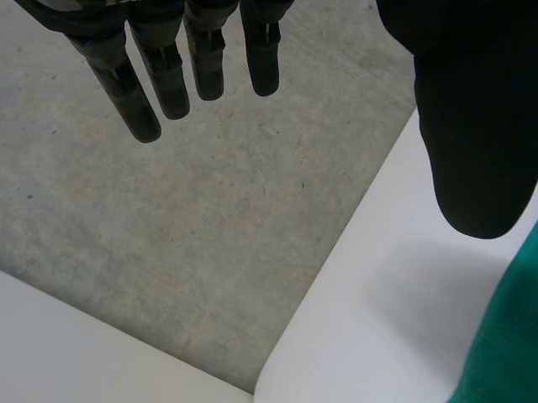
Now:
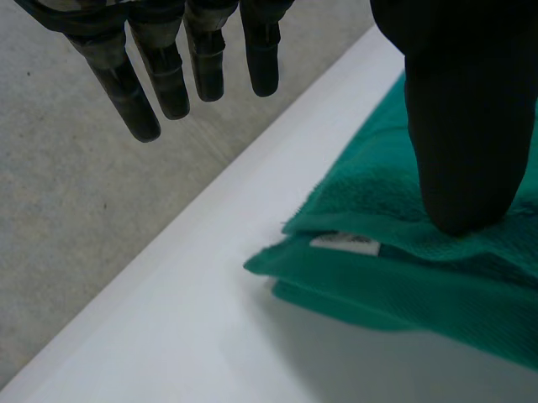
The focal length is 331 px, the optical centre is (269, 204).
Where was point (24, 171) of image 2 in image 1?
[229, 169]
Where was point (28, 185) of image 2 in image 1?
[234, 181]
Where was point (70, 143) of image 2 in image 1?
[259, 132]
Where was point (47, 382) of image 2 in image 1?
[320, 359]
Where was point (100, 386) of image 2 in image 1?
[416, 350]
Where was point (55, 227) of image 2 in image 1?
[265, 216]
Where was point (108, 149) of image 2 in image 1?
[293, 128]
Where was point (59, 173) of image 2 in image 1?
[256, 163]
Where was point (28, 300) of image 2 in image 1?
[259, 289]
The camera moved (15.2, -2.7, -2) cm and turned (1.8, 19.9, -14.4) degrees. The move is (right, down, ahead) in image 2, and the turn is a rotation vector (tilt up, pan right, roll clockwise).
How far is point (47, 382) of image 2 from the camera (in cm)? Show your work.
In image 1: (320, 359)
Lens distortion: small
Without the rotation = (320, 359) rotated by (-1.8, -19.9, 14.4) degrees = (161, 370)
Disparity in x = 161 - 47 = 114 px
Pixels from centre = 161 - 269 = -108 px
Depth = (focal length * move right - pixels from centre * move ahead) / disparity = (331 * 15.2 - (-108) * (-2)) / 114 = (5031.2 - 216) / 114 = 4815.2 / 114 = 42.2 cm
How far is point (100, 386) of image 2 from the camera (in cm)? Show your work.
In image 1: (416, 350)
Lens distortion: small
Without the rotation = (416, 350) rotated by (-1.8, -19.9, 14.4) degrees = (256, 369)
Disparity in x = 256 - 100 = 156 px
Pixels from centre = 256 - 269 = -13 px
Depth = (focal length * move right - pixels from centre * move ahead) / disparity = (331 * 15.2 - (-13) * (-2)) / 156 = (5031.2 - 26) / 156 = 5005.2 / 156 = 32.1 cm
